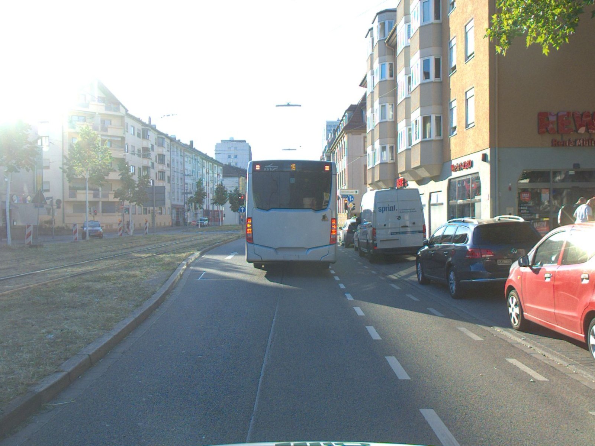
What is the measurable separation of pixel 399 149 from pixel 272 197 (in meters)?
21.4

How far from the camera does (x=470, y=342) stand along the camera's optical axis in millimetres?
7804

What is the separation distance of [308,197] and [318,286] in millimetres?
2748

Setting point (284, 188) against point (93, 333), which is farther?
point (284, 188)

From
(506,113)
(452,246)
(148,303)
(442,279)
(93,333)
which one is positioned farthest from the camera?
(506,113)

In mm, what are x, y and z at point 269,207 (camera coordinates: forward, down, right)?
(16065, -400, -766)

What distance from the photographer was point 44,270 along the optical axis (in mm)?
18294

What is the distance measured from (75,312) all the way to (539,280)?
675 cm

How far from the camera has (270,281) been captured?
50.7 feet

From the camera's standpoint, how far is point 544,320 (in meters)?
7.66

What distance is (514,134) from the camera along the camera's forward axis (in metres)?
23.5

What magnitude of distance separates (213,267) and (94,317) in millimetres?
10915

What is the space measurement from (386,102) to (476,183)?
15598 mm

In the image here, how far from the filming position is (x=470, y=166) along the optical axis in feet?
84.7

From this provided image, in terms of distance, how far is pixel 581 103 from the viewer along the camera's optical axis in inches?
929

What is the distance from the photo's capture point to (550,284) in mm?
7307

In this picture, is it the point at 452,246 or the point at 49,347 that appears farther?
the point at 452,246

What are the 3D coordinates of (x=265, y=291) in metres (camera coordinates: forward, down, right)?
(13.28, 1.45, -0.70)

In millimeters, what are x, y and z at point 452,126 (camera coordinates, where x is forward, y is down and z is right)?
(28874, -4427, 7418)

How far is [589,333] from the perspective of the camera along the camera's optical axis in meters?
6.48

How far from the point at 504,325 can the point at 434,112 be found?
22569 millimetres

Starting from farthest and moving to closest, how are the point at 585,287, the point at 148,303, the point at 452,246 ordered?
the point at 452,246, the point at 148,303, the point at 585,287
